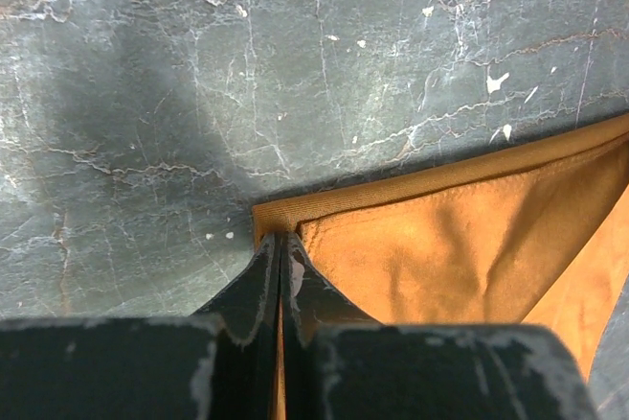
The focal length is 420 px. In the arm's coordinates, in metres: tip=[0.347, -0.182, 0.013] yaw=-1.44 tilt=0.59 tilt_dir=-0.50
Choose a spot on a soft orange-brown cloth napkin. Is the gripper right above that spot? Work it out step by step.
Soft orange-brown cloth napkin: at (495, 238)
Where the gripper would land: (276, 237)
Gap right in the picture ≈ 0.113 m
Gap up in the picture ≈ -0.025 m
Picture right, in the arm's axes = (cos(yaw), sin(yaw)) = (cos(-1.44), sin(-1.44)) = (0.130, -0.991)
Picture up, in the arm's axes = (-sin(yaw), cos(yaw)) = (0.991, 0.130)
Move = gap right × picture right + gap up × picture up = 0.113 × (0.130, -0.991) + (-0.025) × (0.991, 0.130) = (-0.010, -0.115) m
Goal = tip + move = (0.347, -0.182) + (-0.010, -0.115) = (0.337, -0.297) m
Distance to move = √((-0.010)² + (-0.115)²) = 0.115 m
Lined up (within 0.02 m)? 0.115 ≥ 0.02, so no
